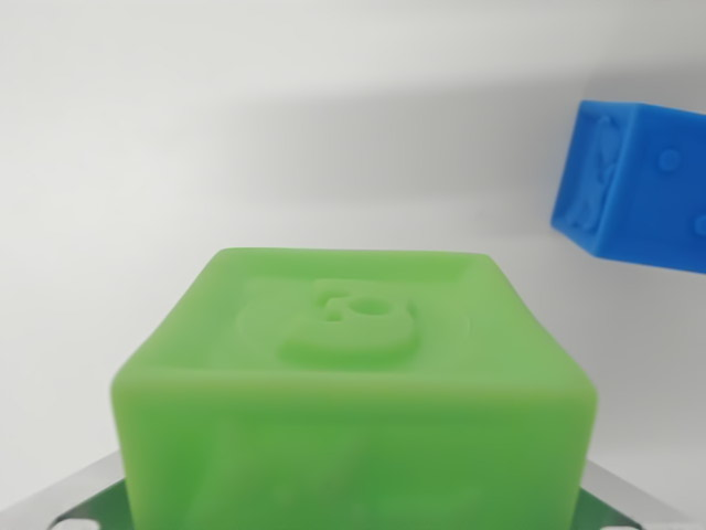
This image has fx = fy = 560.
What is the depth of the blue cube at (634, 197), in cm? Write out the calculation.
Physical size ≈ 5.3 cm
Opposite edges: (626, 260), (648, 105)
Apparent size = sqrt((648 - 626)^2 + (260 - 105)^2) = 157 px
Distance = focal length * physical size / apparent size = 560 * 5.3 / 157 = 18.9 cm
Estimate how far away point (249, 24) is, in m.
0.226
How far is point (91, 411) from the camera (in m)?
0.275
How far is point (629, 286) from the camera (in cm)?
25.7
